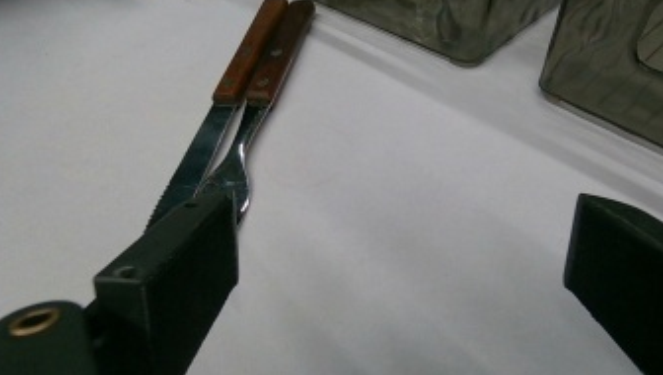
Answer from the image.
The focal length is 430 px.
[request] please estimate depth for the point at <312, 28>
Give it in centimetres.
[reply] 26.7 cm
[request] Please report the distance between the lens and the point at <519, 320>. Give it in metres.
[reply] 0.131 m
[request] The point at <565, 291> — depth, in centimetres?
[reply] 13.5 cm
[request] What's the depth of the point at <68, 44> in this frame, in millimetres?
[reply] 293 mm
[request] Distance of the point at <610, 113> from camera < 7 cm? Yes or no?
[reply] no
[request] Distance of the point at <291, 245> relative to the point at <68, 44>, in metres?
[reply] 0.237 m
